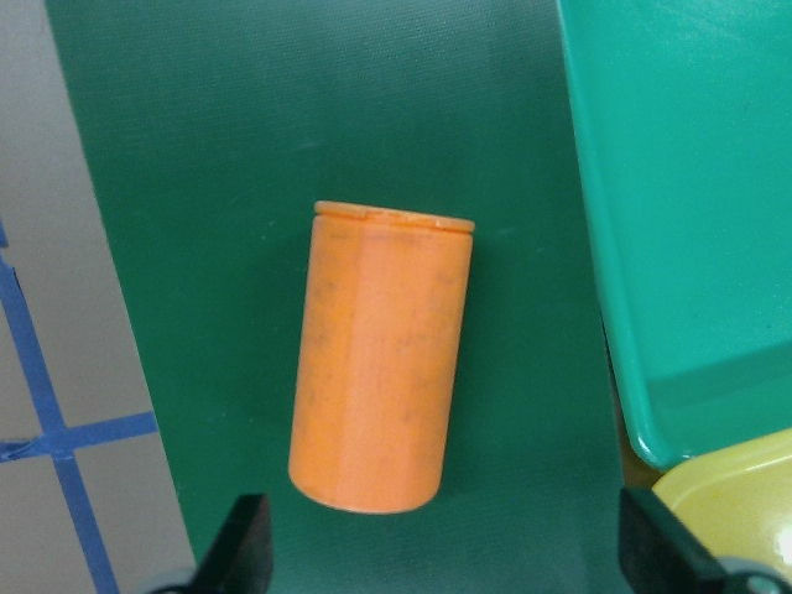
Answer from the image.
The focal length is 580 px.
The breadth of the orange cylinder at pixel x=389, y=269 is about 0.043 m.
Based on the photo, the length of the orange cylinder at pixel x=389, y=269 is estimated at 0.081 m.
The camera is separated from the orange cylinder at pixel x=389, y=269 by 0.146 m.
